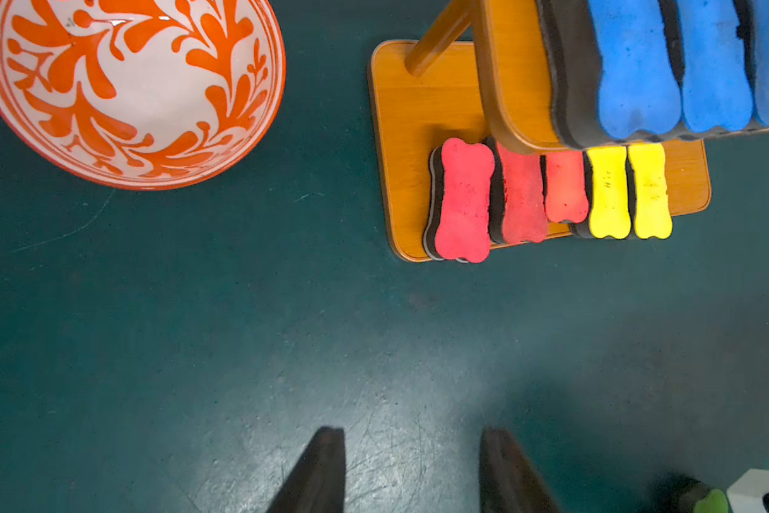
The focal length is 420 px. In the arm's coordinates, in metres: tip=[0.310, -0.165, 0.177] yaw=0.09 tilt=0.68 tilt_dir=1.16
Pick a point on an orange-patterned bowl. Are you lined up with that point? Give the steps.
Orange-patterned bowl: pixel (129, 51)
Where the gripper would land if lowered straight down: (310, 338)
Gap right in the image ≈ -0.096 m
Gap up in the image ≈ 0.141 m
Image right, in the arm's axes = (cos(yaw), sin(yaw)) = (cos(0.09), sin(0.09)) = (0.996, 0.090)
Image up, in the arm's axes = (-sin(yaw), cos(yaw)) = (-0.090, 0.996)
Move = gap right × image right + gap up × image up = -0.096 × (0.996, 0.090) + 0.141 × (-0.090, 0.996) = (-0.108, 0.132) m
Target = tip + move = (0.310, -0.165) + (-0.108, 0.132) = (0.202, -0.033) m
Distance to move = √((-0.108)² + 0.132²) = 0.171 m
Lined up (within 0.02 m)? 0.171 ≥ 0.02, so no
